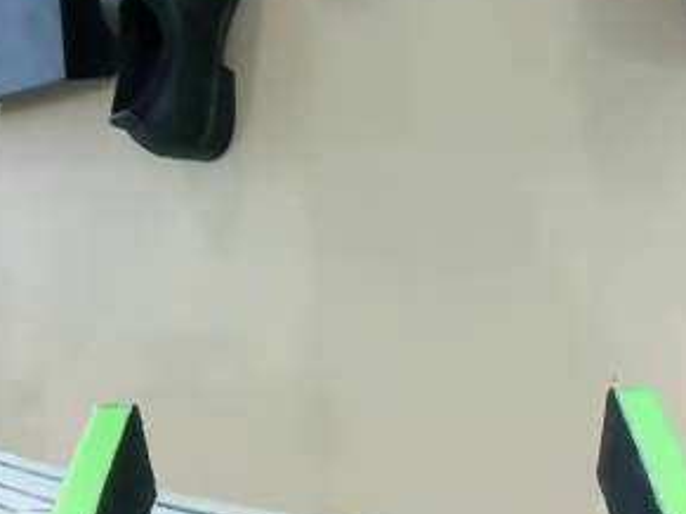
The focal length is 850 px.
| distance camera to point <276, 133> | 66.1 centimetres |
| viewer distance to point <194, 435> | 68.2 centimetres |
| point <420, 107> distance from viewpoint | 58.3 centimetres |
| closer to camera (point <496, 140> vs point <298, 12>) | Point <496, 140> |
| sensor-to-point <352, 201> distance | 61.0 centimetres |
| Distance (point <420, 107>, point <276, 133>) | 13.1 centimetres |
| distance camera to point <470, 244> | 55.2 centimetres |
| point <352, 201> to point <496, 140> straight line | 11.8 centimetres |
